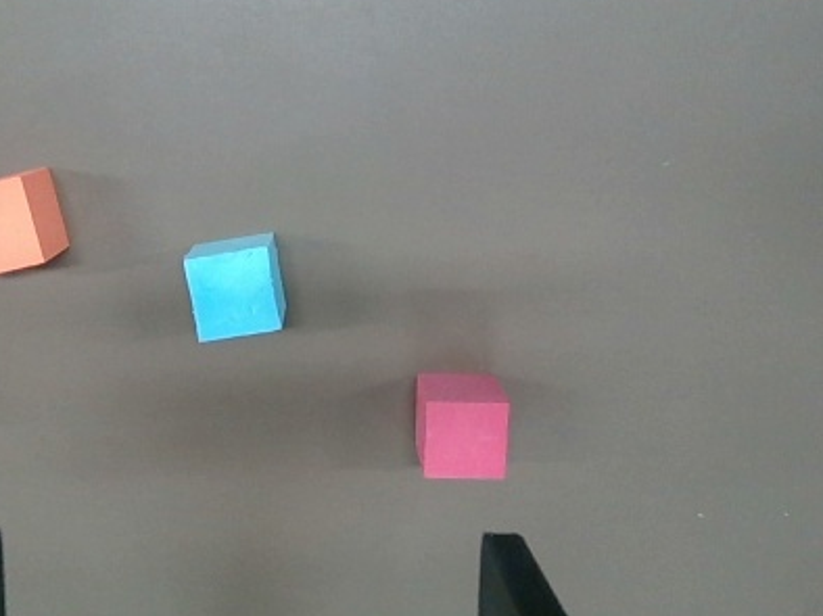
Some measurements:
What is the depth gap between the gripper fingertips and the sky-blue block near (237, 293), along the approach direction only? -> About 38.6 cm.
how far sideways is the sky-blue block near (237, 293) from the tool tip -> Left by 3.1 cm.
